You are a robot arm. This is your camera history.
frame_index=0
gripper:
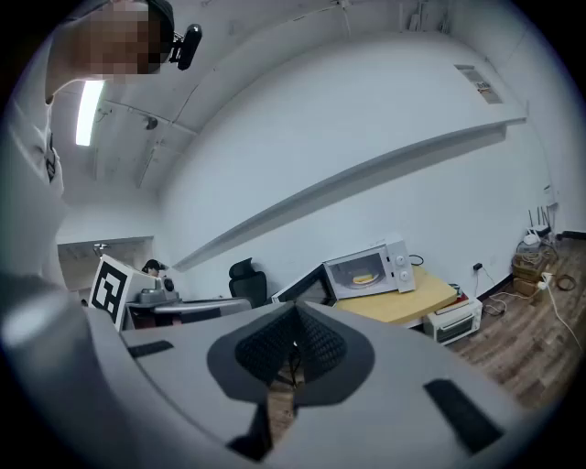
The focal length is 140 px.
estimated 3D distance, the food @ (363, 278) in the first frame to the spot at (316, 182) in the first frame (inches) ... 28.3
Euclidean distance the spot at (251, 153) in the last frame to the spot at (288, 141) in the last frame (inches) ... 15.7
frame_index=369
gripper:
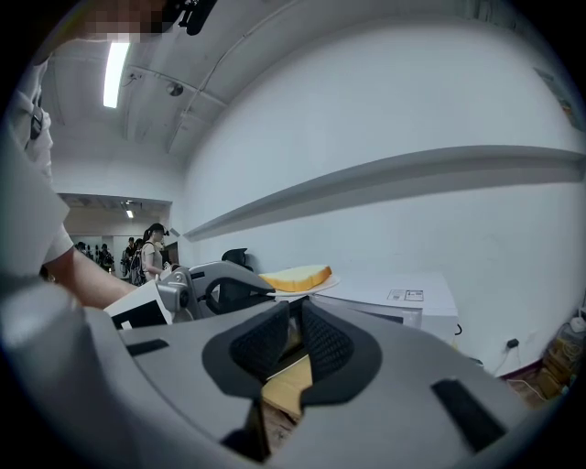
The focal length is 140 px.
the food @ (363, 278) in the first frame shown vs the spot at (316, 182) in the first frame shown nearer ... food @ (363, 278) in the first frame shown
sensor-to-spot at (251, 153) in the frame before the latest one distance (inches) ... 46.8
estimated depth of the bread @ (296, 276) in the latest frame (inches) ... 9.2
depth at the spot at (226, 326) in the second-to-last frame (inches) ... 2.4
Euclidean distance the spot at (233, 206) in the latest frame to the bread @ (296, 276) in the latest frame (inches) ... 43.9
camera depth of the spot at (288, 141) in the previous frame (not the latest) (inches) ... 40.8
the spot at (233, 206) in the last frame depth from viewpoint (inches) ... 45.4
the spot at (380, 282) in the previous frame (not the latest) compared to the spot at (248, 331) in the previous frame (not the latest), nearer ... spot at (248, 331) in the previous frame (not the latest)
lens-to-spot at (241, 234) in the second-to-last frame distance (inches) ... 57.8
